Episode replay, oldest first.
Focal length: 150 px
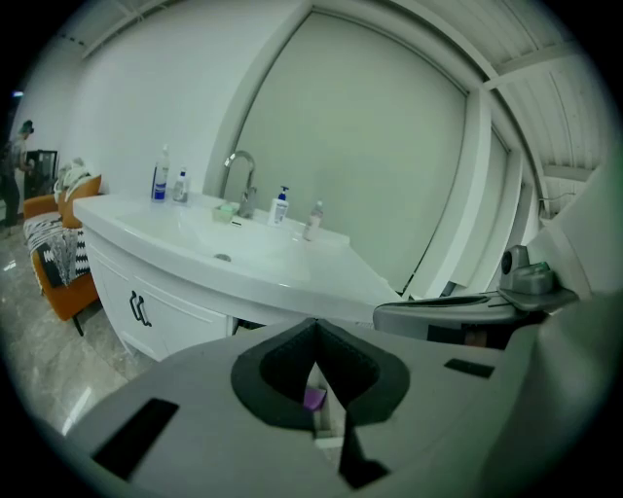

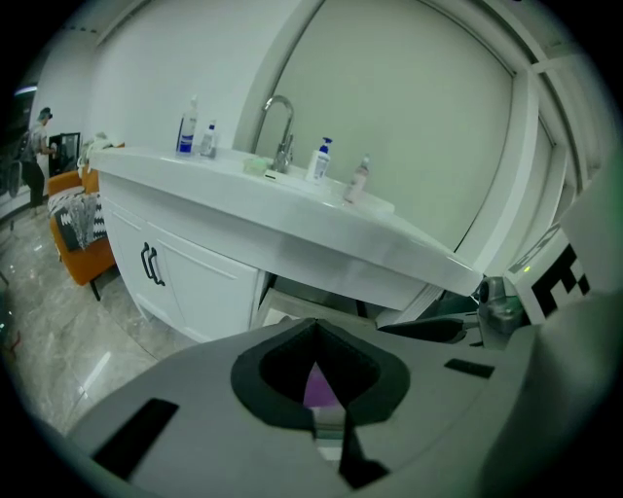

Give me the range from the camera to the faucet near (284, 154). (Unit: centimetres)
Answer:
47 centimetres
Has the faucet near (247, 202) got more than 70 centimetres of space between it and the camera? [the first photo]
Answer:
No
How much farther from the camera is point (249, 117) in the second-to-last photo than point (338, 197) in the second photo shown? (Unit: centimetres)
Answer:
11 centimetres
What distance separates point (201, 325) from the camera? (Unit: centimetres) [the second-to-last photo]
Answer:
28 centimetres
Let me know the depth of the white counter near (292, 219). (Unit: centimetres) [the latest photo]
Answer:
15 centimetres
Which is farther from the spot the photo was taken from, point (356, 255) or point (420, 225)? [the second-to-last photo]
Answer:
Point (420, 225)
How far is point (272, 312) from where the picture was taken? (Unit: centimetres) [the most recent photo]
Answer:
31 centimetres
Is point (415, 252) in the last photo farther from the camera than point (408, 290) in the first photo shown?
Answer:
No
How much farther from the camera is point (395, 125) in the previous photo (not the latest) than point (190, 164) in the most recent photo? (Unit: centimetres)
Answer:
58 centimetres
